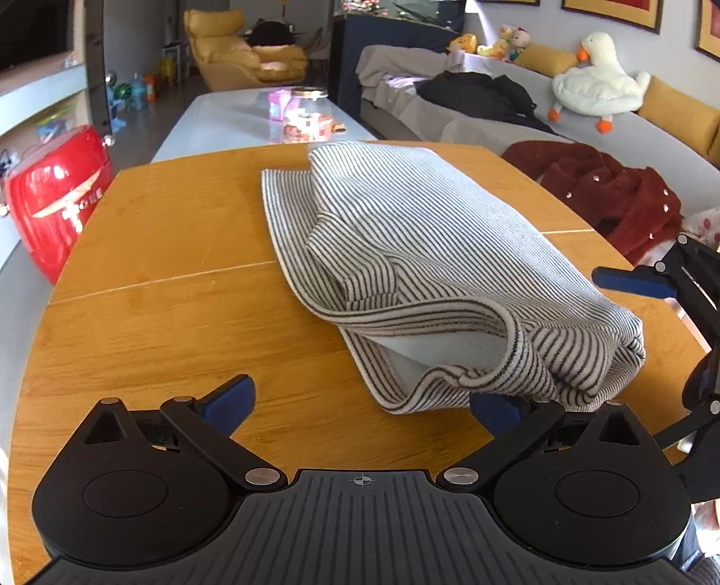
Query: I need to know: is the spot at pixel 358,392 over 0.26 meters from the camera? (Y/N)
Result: N.
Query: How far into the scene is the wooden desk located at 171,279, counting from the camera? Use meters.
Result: Approx. 0.22 meters.
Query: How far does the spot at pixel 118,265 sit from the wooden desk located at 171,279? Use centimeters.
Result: Approx. 6 centimeters.
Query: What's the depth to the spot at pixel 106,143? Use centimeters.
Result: Approx. 50 centimeters.
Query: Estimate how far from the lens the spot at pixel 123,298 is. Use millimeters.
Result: Approx. 200 millimeters.
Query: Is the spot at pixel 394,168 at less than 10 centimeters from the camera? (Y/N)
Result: N.
